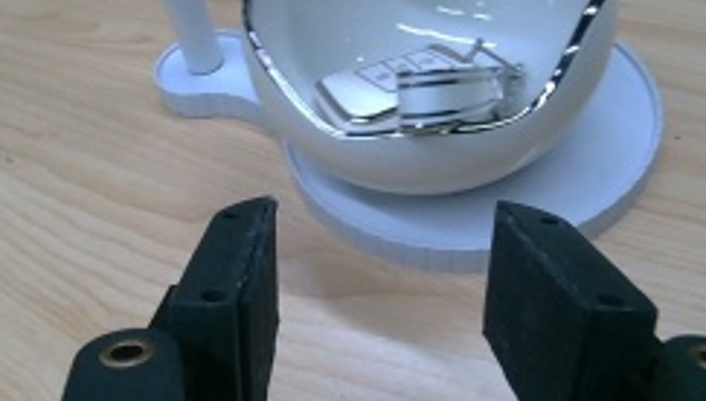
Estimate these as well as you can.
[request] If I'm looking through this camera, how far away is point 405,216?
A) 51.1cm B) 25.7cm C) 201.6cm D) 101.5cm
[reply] B) 25.7cm
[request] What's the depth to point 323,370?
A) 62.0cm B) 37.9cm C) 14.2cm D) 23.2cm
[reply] D) 23.2cm
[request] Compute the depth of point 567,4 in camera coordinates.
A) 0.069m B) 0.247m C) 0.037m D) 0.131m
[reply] B) 0.247m
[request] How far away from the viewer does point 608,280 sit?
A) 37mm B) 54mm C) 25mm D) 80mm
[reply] D) 80mm
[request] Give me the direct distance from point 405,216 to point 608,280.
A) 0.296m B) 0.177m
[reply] B) 0.177m
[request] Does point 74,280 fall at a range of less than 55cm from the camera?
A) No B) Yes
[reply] B) Yes
